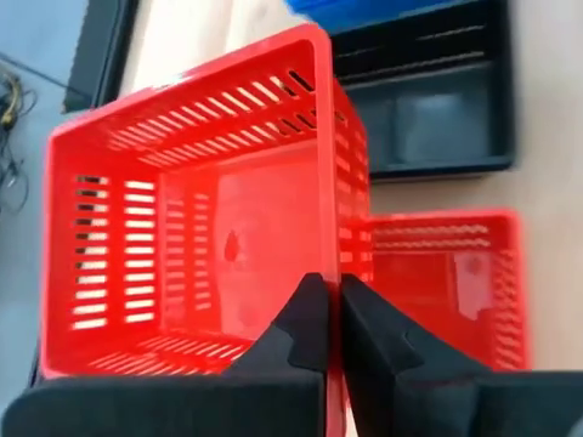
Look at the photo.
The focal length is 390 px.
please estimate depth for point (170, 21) 48.7 cm
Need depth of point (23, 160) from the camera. 219.9 cm
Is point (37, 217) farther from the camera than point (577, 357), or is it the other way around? Point (37, 217)
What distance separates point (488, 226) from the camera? 22.4 cm
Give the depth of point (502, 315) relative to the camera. 23.4 cm
